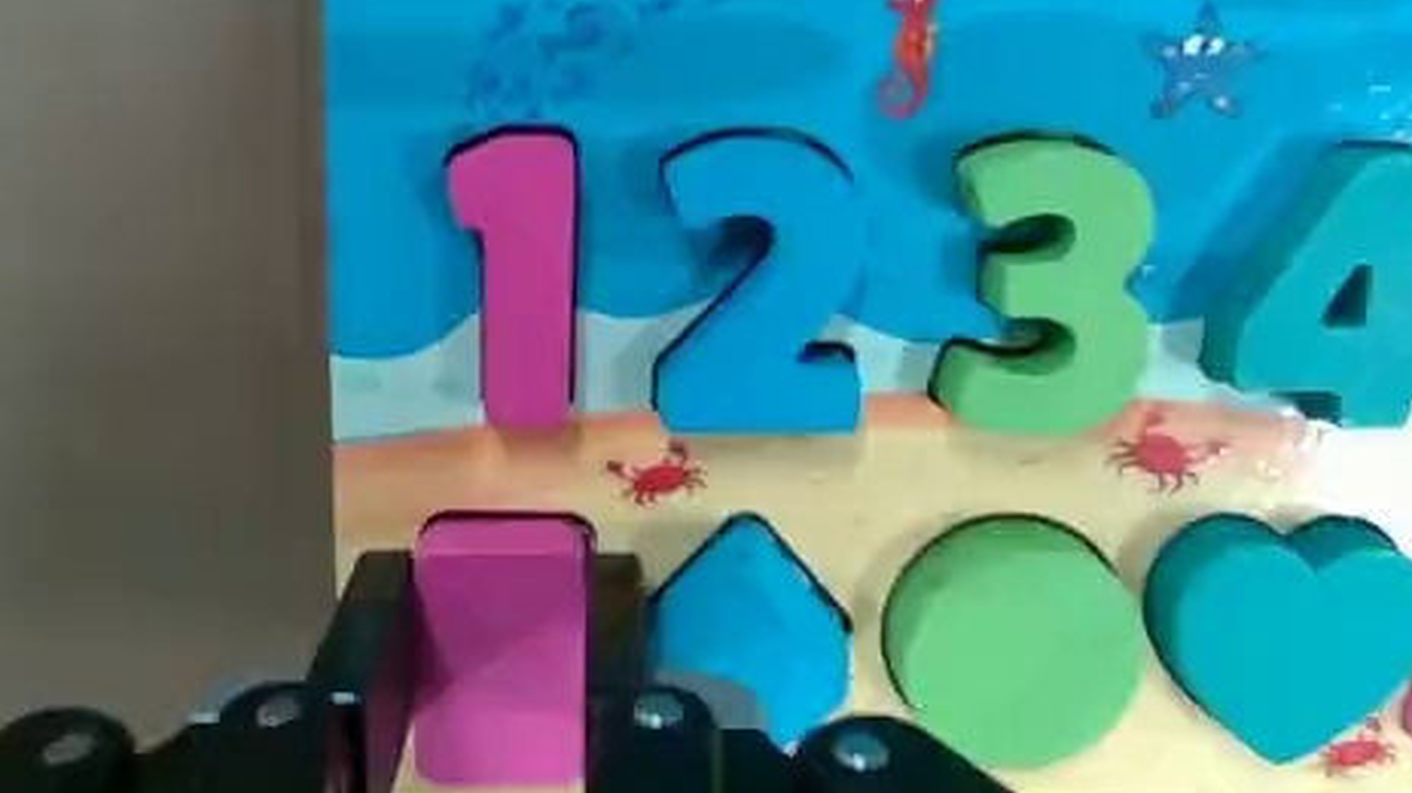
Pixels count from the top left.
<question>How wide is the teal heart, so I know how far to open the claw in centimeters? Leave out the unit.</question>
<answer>3.3</answer>
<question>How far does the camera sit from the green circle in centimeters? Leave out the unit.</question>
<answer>15.8</answer>
